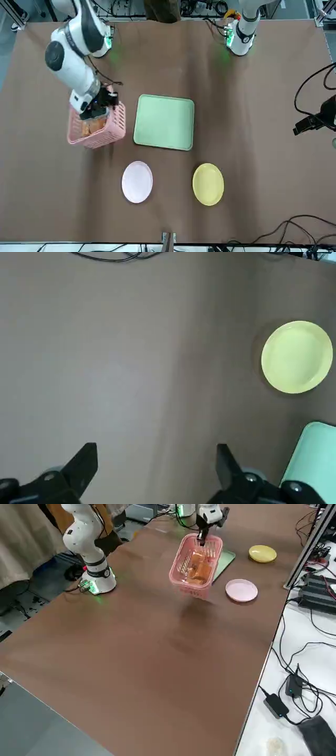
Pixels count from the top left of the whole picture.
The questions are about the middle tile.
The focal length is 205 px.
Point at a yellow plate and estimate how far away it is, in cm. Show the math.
Position in the image: (297, 357)
Edge pixels: (296, 320), (296, 393)
Size in pixels = 393 − 320 = 73 px
Real size ≈ 18.7 cm
Depth = focal length × real size / size in pixels = 205 × 18.7 / 73 = 52.5 cm
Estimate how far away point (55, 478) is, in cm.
9.5
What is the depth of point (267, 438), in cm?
56.8
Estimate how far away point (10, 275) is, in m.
0.494
